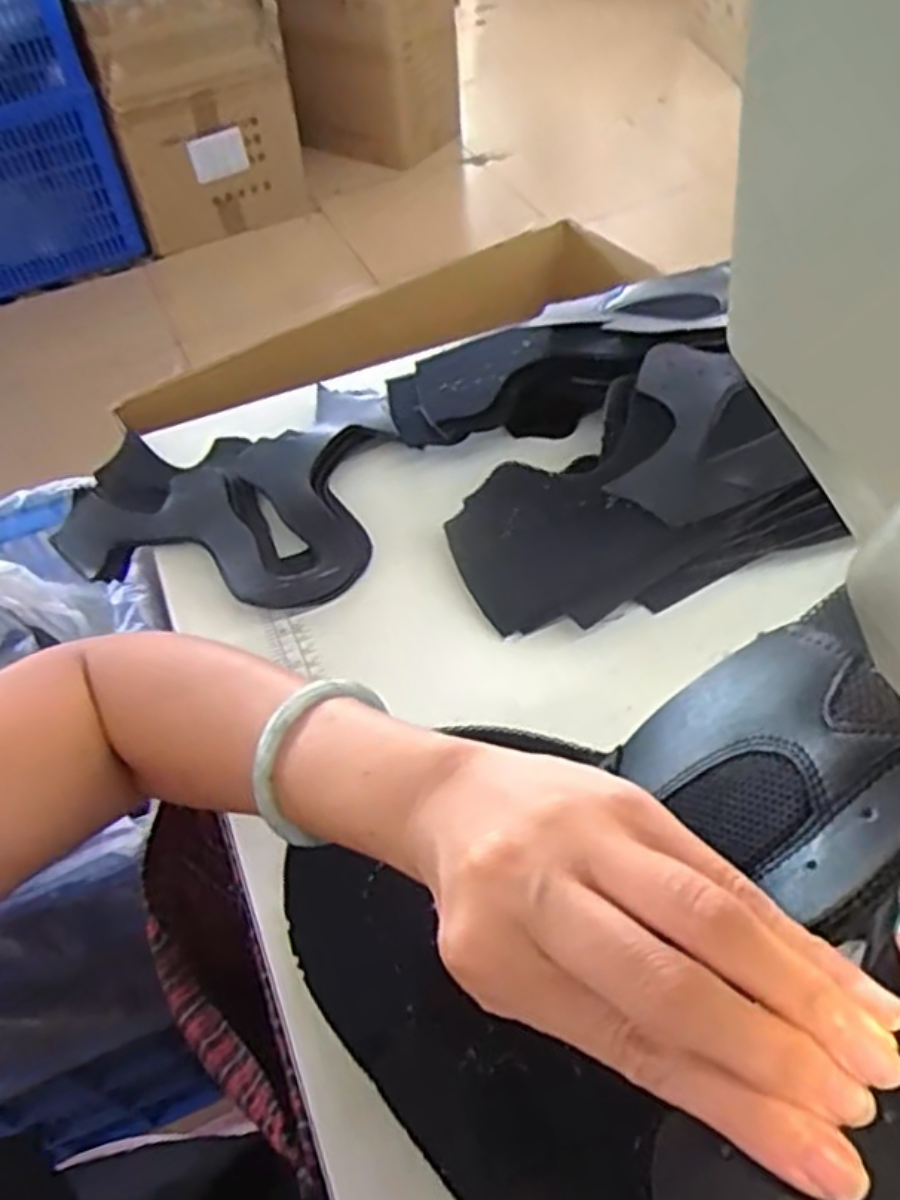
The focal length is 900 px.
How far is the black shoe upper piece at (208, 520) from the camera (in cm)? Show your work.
Edges: (53, 542), (366, 531)
Physical span ≈ 19.6 cm
Span in pixels = √((366 - 53)² + (542 - 531)²) = 313 px
Depth = focal length · physical span / span in pixels = 900 · 19.6 / 313 = 56.4 cm
